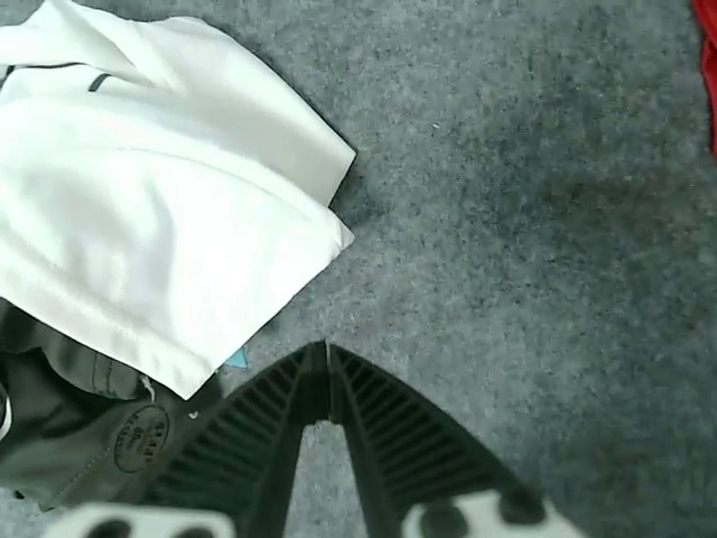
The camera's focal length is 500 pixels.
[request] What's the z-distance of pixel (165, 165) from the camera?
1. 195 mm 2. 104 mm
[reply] 1. 195 mm
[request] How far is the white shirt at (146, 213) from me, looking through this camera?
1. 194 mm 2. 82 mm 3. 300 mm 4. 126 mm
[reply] 1. 194 mm
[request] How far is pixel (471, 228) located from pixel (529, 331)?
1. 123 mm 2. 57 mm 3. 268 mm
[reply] 2. 57 mm
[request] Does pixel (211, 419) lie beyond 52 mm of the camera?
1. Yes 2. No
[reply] 1. Yes
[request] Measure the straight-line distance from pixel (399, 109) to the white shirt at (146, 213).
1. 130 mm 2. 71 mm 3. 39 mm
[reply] 1. 130 mm
